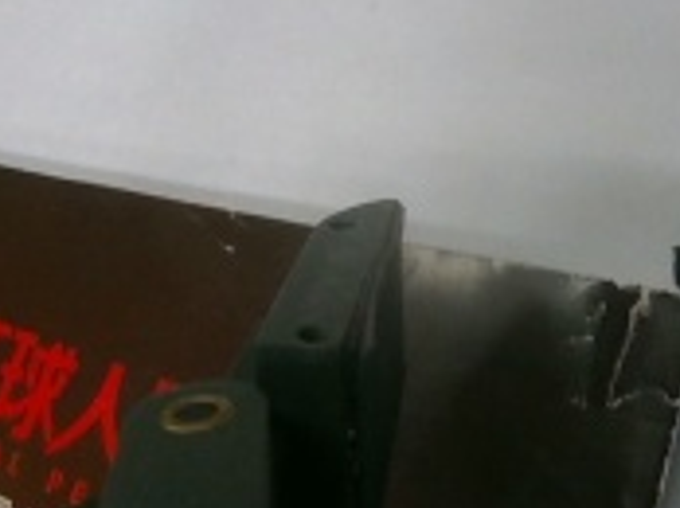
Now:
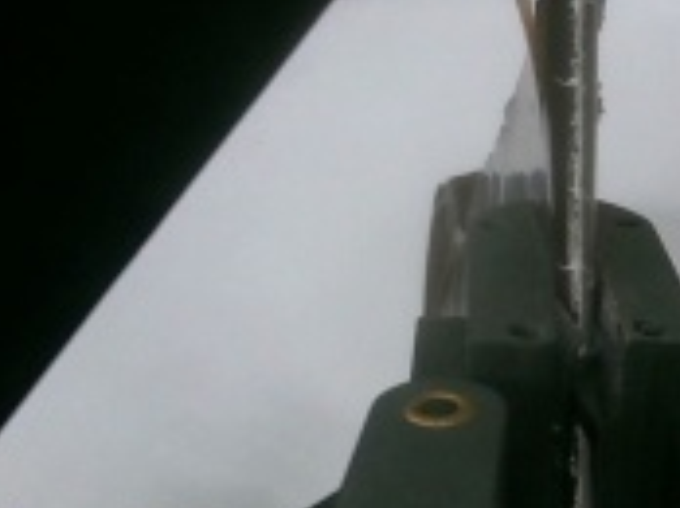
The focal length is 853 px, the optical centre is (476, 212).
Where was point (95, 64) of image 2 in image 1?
out of view
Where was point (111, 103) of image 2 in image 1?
out of view
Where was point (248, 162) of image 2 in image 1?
out of view
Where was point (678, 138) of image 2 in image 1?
out of view
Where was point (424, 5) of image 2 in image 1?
out of view
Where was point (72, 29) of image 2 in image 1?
out of view
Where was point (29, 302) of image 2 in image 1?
out of view
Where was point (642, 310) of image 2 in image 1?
on the gripper
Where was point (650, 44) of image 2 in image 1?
out of view
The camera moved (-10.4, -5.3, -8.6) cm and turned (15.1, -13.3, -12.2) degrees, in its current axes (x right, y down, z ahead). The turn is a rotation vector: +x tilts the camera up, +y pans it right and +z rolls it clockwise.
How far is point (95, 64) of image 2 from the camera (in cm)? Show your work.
Same point in image 1: out of view, so can't triangulate
Depth by eye: about 131.5 cm
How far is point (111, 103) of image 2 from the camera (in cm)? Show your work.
Same point in image 1: out of view, so can't triangulate
Depth by eye: about 133.7 cm
